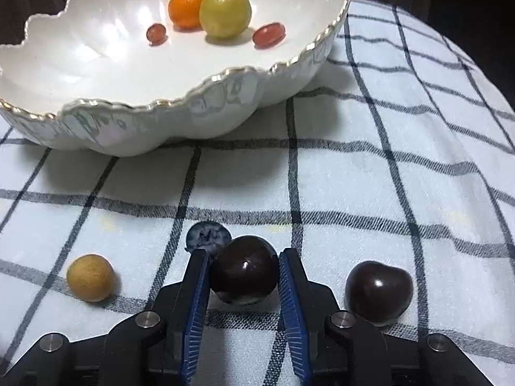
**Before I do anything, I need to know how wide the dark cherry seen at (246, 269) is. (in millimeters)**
27mm

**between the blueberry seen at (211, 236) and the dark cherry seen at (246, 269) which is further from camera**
the blueberry

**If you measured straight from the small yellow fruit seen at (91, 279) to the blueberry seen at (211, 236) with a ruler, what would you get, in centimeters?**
5.8cm

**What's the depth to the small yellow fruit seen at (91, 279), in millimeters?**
126mm

